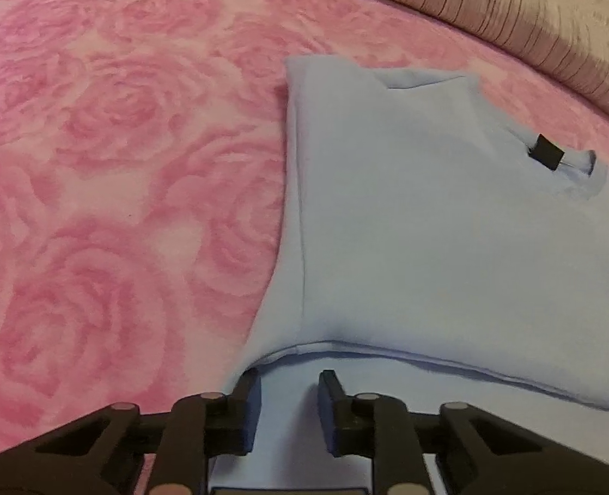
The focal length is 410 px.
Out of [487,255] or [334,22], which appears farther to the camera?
[334,22]

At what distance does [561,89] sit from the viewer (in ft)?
1.40

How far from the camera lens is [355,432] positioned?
0.322 ft

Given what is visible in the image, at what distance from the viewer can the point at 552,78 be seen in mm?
433

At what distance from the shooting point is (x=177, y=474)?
6.5 cm

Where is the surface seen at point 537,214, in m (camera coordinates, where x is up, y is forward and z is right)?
(0.027, 0.264, 0.167)

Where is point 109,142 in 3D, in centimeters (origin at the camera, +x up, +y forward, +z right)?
(6.1, 20.9, -10.7)

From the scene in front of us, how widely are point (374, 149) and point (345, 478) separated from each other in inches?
6.88

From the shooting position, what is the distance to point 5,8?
10.56 inches

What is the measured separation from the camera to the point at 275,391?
0.508 ft

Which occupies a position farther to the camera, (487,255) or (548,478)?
(487,255)

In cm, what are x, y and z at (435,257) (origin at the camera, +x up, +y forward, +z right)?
(-0.4, 20.9, 6.8)

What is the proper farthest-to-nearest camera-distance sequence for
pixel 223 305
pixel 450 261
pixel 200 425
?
1. pixel 450 261
2. pixel 223 305
3. pixel 200 425

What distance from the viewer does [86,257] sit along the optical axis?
0.17 metres

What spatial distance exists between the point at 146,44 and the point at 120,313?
21.2cm

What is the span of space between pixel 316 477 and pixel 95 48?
30.7cm

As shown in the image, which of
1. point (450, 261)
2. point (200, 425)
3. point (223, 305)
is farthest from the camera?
point (450, 261)

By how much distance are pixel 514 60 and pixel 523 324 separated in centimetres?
36.1

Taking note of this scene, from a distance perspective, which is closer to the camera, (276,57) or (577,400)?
(577,400)

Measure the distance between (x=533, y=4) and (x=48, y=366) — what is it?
1.795 ft

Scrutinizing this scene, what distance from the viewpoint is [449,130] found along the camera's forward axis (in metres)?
0.27

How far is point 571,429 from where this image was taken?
18.7cm

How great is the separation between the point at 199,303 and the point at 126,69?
0.591ft
